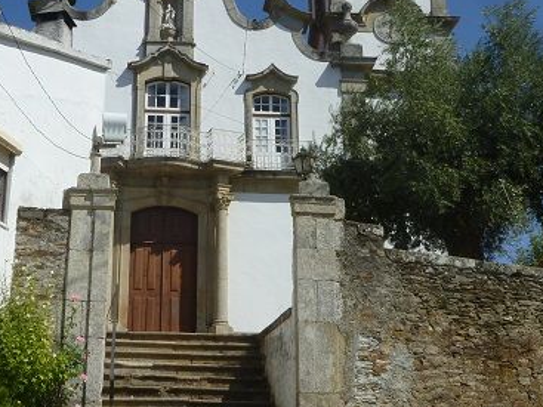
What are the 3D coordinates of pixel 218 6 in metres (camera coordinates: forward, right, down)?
(18.20, -1.21, -4.48)

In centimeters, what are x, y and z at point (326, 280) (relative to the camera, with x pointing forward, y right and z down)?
(991, 65, 92)

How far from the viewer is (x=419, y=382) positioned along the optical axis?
1029cm

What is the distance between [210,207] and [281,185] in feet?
5.00

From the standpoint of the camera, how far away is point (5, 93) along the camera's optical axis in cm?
996

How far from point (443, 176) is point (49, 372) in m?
7.85

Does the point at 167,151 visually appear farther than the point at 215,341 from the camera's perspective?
Yes

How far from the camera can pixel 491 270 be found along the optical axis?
1089 centimetres

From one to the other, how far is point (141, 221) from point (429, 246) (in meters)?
5.52

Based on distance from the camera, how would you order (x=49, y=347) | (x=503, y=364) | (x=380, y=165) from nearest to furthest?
(x=49, y=347)
(x=503, y=364)
(x=380, y=165)

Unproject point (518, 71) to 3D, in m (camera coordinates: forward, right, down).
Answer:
(14.79, 4.35, -2.35)

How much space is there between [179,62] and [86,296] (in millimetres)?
8680

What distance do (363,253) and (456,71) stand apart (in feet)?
20.7

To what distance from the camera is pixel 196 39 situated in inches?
699

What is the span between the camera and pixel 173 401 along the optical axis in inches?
399

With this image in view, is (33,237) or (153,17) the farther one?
(153,17)

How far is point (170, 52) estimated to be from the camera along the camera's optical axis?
17.0 meters

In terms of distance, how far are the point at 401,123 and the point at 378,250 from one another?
5.11 metres

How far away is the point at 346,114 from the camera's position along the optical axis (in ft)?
53.7

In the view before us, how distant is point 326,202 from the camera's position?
1018 centimetres

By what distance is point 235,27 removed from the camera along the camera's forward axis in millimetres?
18093

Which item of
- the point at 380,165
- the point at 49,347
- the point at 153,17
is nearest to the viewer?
the point at 49,347

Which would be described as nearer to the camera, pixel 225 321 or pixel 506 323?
pixel 506 323
